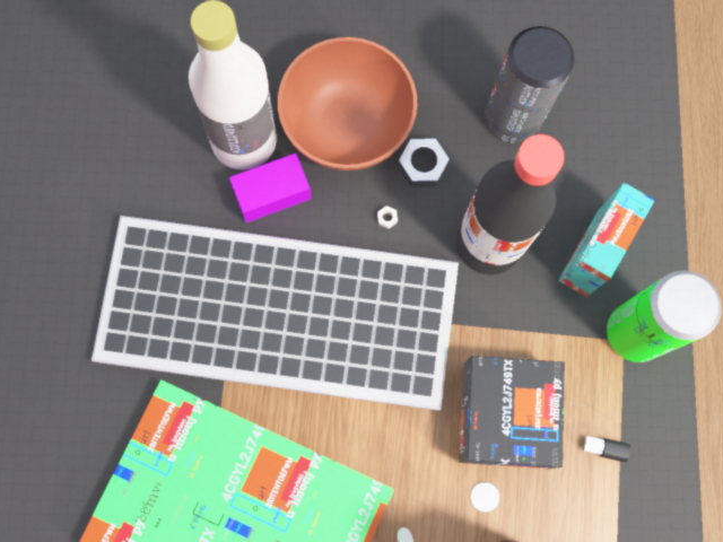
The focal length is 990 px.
[request] What distance is the bottle at [511, 207] from the camera at (m)?
[reply] about 0.724 m
[request] Roughly how far is the box at [606, 239] from the bottle at [511, 207] in the actual scene (m)?
[reply] about 0.126 m
[request] What's the distance between the plug at [608, 448] and the keyboard at [277, 313] (m)?
[reply] about 0.303 m
